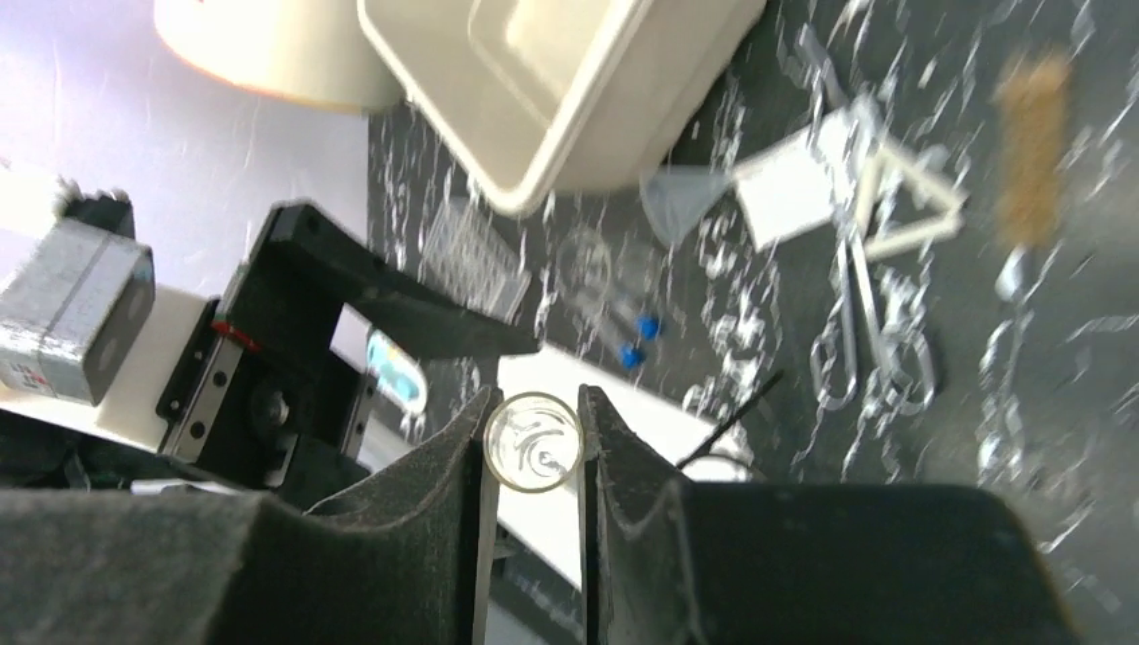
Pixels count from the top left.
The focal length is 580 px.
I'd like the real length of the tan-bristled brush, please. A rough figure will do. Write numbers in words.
nine centimetres
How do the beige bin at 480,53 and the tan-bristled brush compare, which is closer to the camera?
the tan-bristled brush
